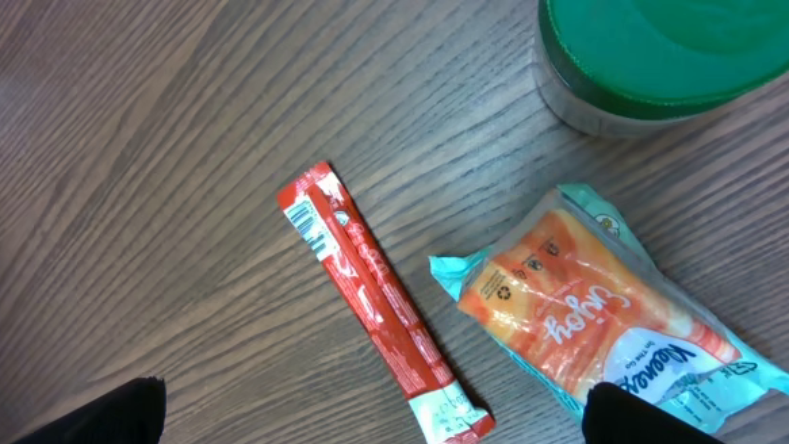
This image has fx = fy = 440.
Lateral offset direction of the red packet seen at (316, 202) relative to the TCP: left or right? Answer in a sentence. With the gripper as reference, the red packet seen at (316, 202) sits to the left.
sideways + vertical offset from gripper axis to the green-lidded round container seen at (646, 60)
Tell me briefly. It's 7 cm to the right and 7 cm up.
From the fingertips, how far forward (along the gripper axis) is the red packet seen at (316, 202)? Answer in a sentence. Counting only the direction the gripper points, the red packet seen at (316, 202) is ahead of the jaw tips by 14 cm.
